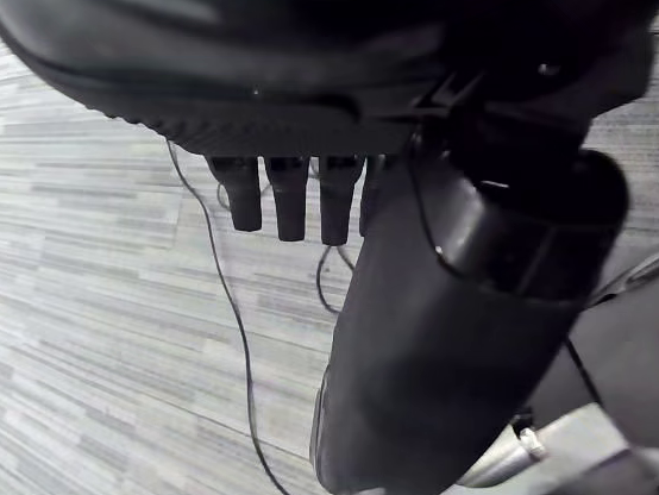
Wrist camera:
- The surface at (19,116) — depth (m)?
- About 1.175 m.
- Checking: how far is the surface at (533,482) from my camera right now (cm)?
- 15.9 cm or so.
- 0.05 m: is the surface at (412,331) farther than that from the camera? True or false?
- true
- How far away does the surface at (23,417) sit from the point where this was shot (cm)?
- Looks like 96.2 cm.
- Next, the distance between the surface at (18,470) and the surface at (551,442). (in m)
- My estimate is 1.333 m.
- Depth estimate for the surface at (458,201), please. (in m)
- 0.059 m.
